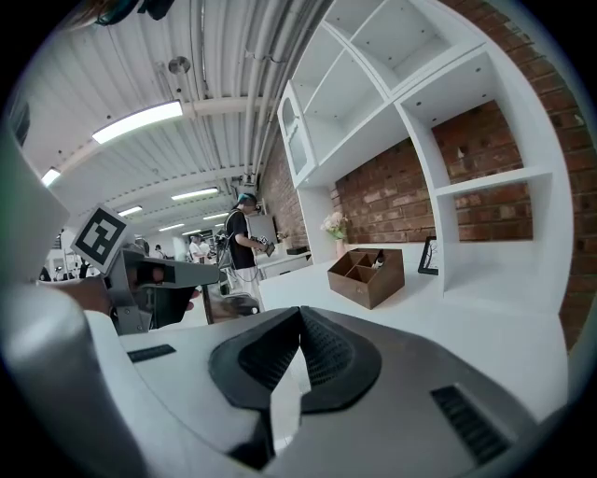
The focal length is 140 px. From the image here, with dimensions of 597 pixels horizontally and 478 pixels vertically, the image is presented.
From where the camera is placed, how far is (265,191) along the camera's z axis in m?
3.274

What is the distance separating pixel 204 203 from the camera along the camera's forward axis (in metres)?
3.616

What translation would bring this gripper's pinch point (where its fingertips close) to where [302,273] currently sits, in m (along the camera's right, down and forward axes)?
(0.022, 0.148, 0.681)

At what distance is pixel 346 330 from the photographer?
7.0cm

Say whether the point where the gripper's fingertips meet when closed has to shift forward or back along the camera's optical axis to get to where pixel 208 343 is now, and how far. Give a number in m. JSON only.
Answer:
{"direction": "back", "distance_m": 0.055}

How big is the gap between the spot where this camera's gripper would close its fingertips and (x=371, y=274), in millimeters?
329

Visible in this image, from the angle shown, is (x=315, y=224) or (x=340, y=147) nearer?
(x=340, y=147)

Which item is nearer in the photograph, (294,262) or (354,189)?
(354,189)

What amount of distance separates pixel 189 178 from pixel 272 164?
88.69 inches

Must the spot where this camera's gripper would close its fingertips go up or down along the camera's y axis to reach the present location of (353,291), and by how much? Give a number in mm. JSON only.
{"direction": "down", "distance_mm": 99}

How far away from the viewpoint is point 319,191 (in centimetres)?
92.6

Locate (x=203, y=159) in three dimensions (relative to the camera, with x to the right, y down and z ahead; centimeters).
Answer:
(-205.6, -168.0, 243.9)

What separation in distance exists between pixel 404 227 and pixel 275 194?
7.539ft

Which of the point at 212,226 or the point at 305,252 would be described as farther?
the point at 212,226

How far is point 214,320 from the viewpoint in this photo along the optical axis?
0.540 feet

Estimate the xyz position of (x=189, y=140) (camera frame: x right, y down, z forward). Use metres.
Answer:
(-1.918, -1.693, 1.786)

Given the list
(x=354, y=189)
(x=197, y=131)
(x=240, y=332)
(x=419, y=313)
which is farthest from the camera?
(x=197, y=131)

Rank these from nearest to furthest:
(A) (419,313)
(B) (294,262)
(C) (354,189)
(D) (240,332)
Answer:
(D) (240,332)
(A) (419,313)
(C) (354,189)
(B) (294,262)

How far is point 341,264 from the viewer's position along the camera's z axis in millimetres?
503

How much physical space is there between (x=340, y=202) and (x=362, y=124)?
657 mm

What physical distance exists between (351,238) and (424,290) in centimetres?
68.1

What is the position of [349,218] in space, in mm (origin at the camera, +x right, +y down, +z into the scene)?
(341, -131, 943)

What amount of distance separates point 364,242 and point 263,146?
7.132 feet

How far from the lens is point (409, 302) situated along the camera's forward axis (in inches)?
11.15

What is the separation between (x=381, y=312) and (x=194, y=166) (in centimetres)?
387.7

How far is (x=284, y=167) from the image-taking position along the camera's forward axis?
1823 mm

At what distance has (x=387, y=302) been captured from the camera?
1.042ft
